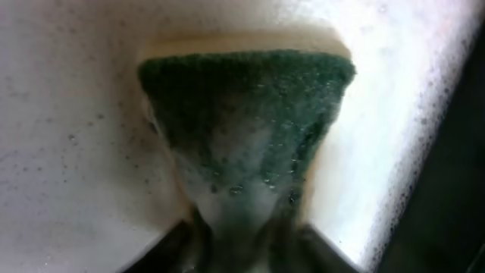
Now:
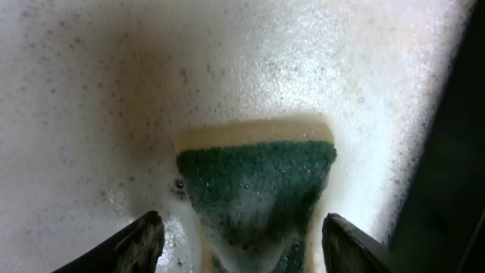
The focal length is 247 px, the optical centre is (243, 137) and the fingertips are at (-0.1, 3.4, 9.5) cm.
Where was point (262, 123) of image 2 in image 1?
[255, 34]
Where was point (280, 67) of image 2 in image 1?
out of view
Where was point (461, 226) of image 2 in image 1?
out of view
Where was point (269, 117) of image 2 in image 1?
[264, 28]
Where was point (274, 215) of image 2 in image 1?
[270, 153]
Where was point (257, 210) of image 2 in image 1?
[248, 143]
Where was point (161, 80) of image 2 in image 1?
out of view
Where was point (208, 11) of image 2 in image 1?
out of view
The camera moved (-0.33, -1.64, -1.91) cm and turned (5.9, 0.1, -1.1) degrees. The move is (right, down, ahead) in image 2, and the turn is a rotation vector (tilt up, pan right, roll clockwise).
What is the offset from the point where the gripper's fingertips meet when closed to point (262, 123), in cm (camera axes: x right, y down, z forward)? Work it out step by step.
In image 1: (255, 34)
Lens distortion: small
Without the rotation = (255, 34) rotated by (-5.9, -0.1, 1.1) degrees = (256, 63)
Parallax in y = 63 - 123 = -60 px
Pixels from centre = 63 - 137 = -74 px
Depth = (focal length * move down - pixels from centre * move ahead) / parallax = (247 * (-1.64) - (-74) * (-1.91)) / (-60) = (-405.08 - 141.34) / (-60) = -546.42 / (-60) = 9.1 cm
Right of the camera = (x - centre x) * depth / focal length = (262 - 243) * 9.1 / 247 = 0.7 cm
Down from the camera = (y - centre y) * depth / focal length = (123 - 137) * 9.1 / 247 = -0.5 cm
From the fingertips = (right, down, depth) - fingertips = (0.7, -0.5, 9.1) - (-0.1, 3.4, 9.5) = (0.8, -3.9, -0.4) cm
Between the fingers? no
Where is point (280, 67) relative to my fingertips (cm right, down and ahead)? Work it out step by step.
In image 1: out of view, so can't triangulate
Estimated depth ~ 9.3 cm
Right of the camera = (x - centre x) * depth / focal length = (280 - 243) * 9.3 / 247 = 1.4 cm
Down from the camera = (y - centre y) * depth / focal length = (67 - 137) * 9.3 / 247 = -2.6 cm
From the fingertips = (right, down, depth) - fingertips = (1.4, -2.6, 9.3) - (-0.1, 3.4, 9.5) = (1.5, -6.0, -0.2) cm
Between the fingers? no
